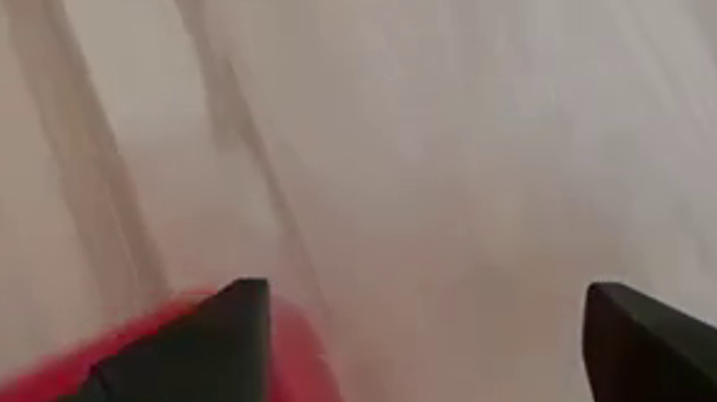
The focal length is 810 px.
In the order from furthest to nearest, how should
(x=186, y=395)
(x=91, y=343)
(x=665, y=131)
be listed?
(x=91, y=343) → (x=665, y=131) → (x=186, y=395)

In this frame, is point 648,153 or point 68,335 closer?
point 648,153

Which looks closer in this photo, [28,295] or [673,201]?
[673,201]

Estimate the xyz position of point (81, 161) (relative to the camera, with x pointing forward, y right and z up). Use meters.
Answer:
(0.277, -0.095, 0.014)

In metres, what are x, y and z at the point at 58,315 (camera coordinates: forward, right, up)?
(0.279, -0.103, -0.039)

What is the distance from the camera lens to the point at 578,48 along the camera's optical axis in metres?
0.253

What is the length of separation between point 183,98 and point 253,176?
36 mm

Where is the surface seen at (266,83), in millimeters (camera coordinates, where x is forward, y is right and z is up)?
(267, -31, 39)

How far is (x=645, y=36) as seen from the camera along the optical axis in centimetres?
25.0

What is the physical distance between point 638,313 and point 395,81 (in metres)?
0.177

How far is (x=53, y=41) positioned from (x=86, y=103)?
0.025m

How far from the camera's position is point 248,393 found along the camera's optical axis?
3.53 inches

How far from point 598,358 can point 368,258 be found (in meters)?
0.163

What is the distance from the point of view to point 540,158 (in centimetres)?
25.5

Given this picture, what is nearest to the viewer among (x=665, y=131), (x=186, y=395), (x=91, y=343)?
(x=186, y=395)

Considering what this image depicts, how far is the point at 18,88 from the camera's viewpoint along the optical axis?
0.916 feet

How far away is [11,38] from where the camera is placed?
0.279 metres

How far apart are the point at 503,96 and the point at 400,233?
5.5 centimetres

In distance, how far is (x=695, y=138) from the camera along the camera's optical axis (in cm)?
24.9

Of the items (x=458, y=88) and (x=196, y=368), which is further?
(x=458, y=88)

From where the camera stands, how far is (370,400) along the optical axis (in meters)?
0.265

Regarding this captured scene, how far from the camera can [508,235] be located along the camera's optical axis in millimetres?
257

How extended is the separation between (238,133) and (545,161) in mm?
101
